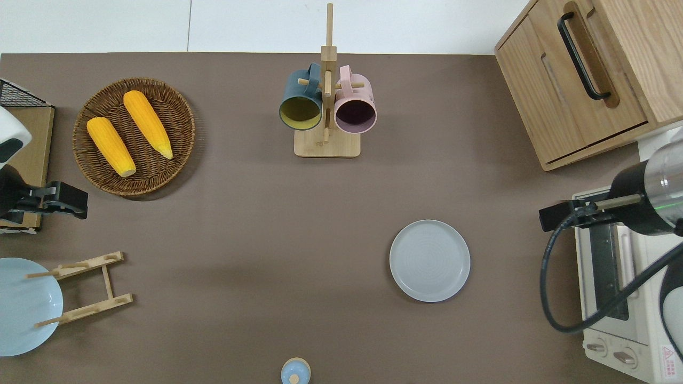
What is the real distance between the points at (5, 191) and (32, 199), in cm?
4.1
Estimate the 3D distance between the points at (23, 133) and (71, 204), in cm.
12.0
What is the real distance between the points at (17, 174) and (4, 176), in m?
0.027
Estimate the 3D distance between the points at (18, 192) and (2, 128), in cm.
9.0
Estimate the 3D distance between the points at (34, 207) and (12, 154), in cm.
10.7
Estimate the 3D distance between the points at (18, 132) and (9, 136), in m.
0.009
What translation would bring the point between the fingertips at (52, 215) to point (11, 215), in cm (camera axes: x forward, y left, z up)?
-2.5, 3.9, 0.1
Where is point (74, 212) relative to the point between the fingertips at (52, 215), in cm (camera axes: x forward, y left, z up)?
-3.7, -6.0, 0.7
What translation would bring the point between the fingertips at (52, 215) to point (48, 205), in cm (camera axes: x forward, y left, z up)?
-5.7, -4.0, 1.7
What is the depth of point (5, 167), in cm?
42.8
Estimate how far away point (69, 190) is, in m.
0.485
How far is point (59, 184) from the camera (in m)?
0.471
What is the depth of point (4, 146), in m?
0.388
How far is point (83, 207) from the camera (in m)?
0.510
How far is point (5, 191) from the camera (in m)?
0.421
